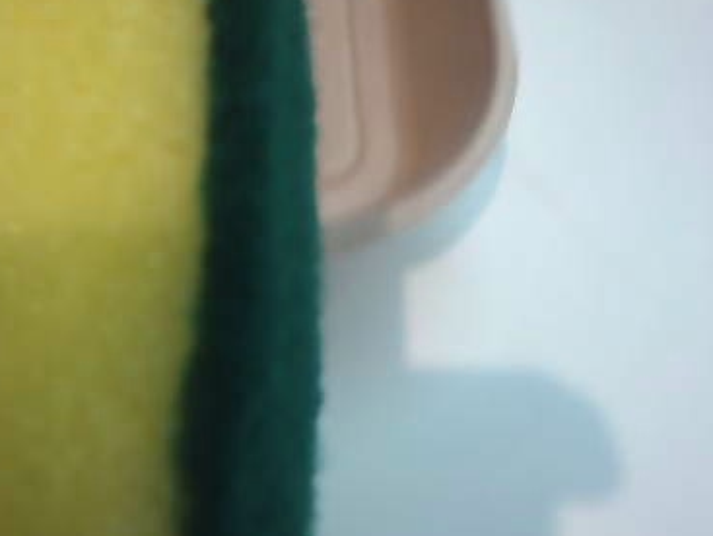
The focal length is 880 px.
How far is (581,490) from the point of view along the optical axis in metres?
0.207

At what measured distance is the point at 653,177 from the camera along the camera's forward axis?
22.5 cm

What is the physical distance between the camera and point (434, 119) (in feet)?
0.728

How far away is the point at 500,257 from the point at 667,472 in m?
0.061

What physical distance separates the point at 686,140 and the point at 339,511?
0.411ft

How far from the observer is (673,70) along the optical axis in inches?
9.11

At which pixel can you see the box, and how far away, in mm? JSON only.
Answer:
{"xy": [420, 30], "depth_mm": 233}

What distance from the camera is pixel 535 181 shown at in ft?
0.740

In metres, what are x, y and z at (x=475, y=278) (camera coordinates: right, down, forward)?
(0.029, 0.003, 0.220)

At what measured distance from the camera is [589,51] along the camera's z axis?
0.234 metres

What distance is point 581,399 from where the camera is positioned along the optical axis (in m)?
0.212

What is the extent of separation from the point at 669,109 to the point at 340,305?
0.320 feet

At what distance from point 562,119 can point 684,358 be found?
0.066m

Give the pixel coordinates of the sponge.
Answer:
[39, 261]

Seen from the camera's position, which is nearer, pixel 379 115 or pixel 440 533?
pixel 440 533

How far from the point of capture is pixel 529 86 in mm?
232

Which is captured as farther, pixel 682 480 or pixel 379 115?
pixel 379 115

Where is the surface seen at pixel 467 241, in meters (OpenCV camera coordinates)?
(0.028, -0.007, 0.222)
